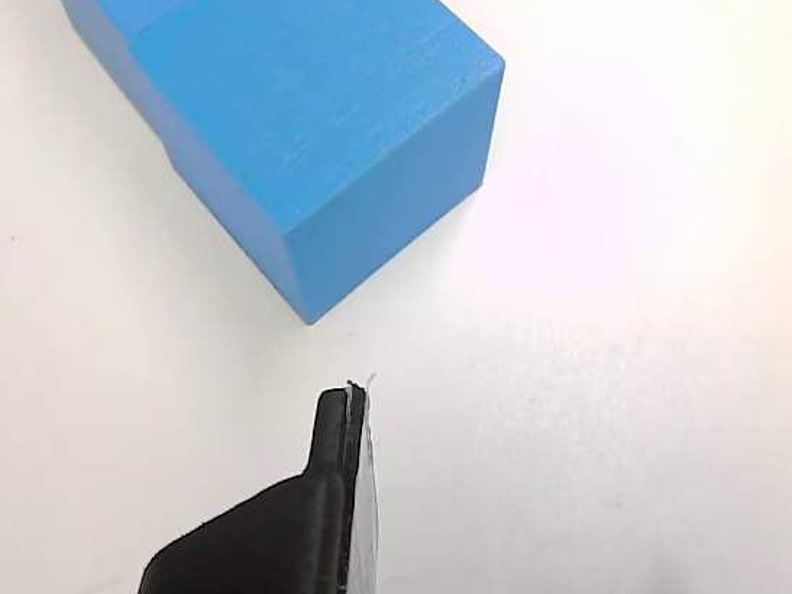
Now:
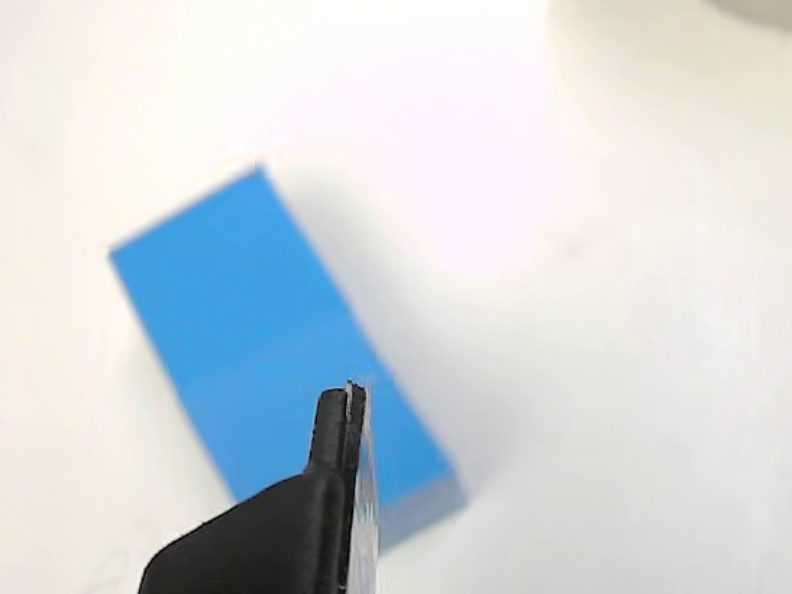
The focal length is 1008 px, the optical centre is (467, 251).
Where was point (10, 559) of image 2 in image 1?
out of view
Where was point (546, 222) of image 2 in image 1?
out of view
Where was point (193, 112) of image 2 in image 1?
out of view
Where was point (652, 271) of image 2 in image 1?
out of view
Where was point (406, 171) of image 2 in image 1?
out of view
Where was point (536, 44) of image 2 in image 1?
out of view
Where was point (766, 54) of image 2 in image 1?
out of view
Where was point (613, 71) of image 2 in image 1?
out of view
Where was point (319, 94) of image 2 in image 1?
out of view
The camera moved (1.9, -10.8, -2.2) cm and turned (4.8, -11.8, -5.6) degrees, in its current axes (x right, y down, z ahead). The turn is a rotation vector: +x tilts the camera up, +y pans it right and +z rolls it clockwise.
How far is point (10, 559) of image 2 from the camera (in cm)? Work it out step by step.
Same point in image 1: out of view, so can't triangulate
Estimated depth ≈ 26.0 cm
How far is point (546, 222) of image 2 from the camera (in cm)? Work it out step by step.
Same point in image 1: out of view, so can't triangulate
Estimated depth ≈ 29.4 cm
